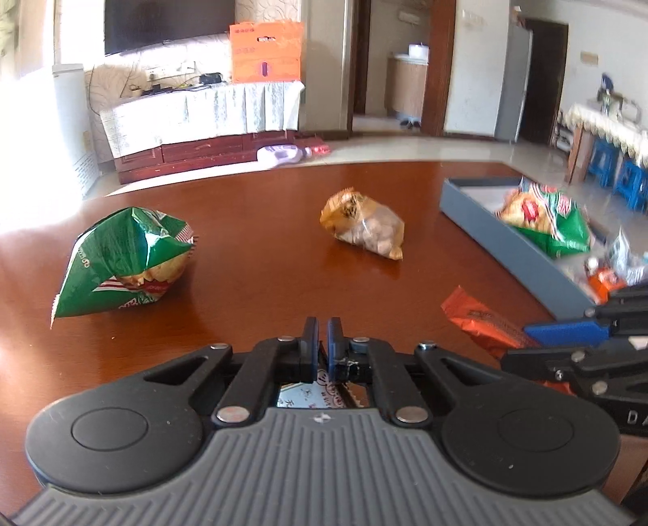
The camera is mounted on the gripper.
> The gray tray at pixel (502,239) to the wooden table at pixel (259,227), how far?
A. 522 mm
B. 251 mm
B. 251 mm
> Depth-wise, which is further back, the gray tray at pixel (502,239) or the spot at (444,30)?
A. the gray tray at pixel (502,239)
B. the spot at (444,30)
B. the spot at (444,30)
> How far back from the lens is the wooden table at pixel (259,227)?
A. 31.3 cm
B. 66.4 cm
A. 31.3 cm
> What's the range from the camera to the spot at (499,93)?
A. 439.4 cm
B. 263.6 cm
B. 263.6 cm
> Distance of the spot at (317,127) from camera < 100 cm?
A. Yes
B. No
B. No
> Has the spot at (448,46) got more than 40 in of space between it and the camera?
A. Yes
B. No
A. Yes
